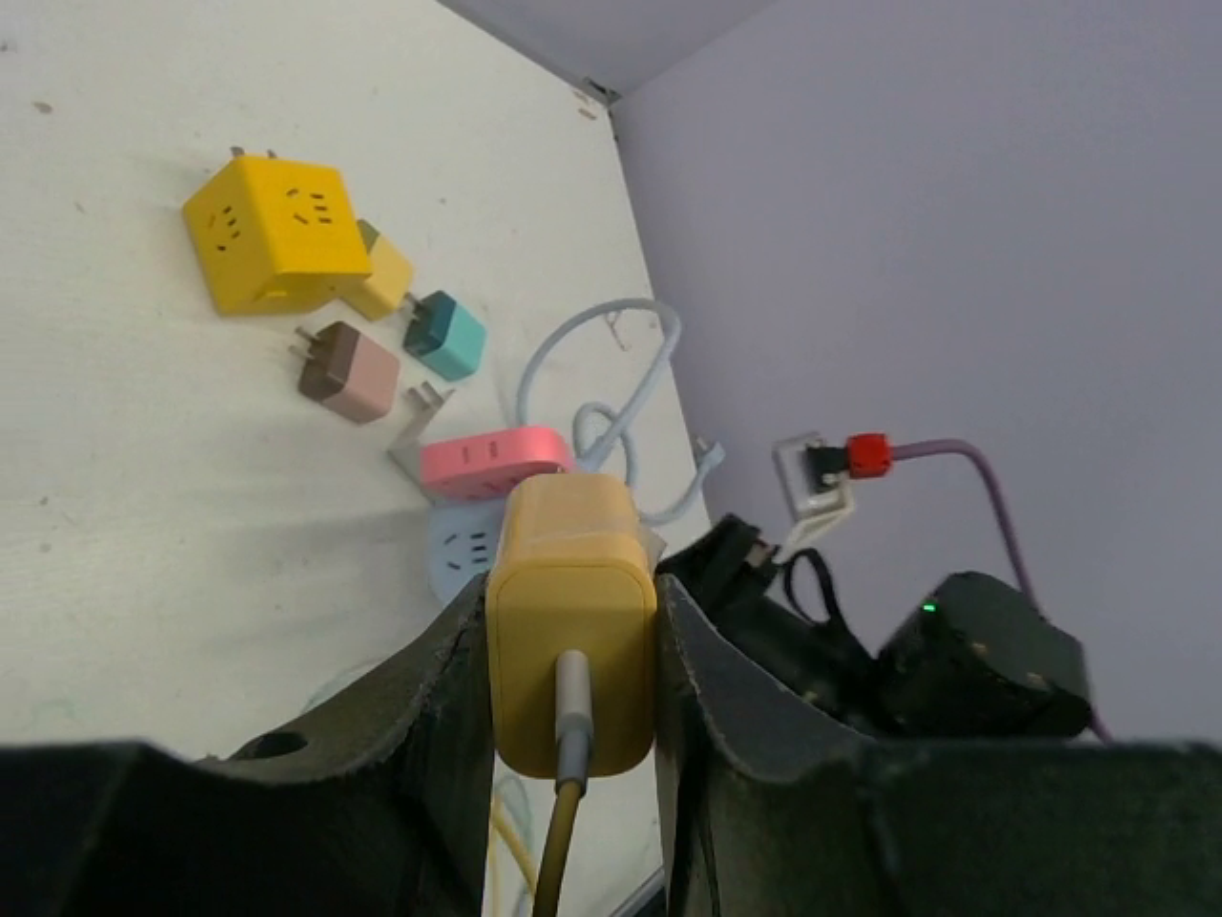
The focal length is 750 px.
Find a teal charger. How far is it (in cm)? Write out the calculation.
Position in the image: (447, 335)
Edge pixels: (414, 313), (480, 361)
Apparent span = √((480 − 414)² + (361 − 313)²) = 82 px
Physical span ≈ 5.1 cm
Distance = focal length × physical span / apparent span = 750 × 5.1 / 82 = 46.6 cm
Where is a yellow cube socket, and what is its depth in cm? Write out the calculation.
Position in the image: (273, 230)
Edge pixels: (247, 155), (303, 312)
Apparent span = √((303 − 247)² + (312 − 155)²) = 167 px
Physical span ≈ 8.2 cm
Distance = focal length × physical span / apparent span = 750 × 8.2 / 167 = 36.8 cm
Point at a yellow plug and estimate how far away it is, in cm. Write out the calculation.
Position in the image: (569, 587)
Edge pixels: (487, 625), (653, 625)
Apparent span = 653 − 487 = 166 px
Physical span ≈ 2.7 cm
Distance = focal length × physical span / apparent span = 750 × 2.7 / 166 = 12.2 cm
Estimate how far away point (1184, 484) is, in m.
0.588
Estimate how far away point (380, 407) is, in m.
0.416
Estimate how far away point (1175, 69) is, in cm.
58.7
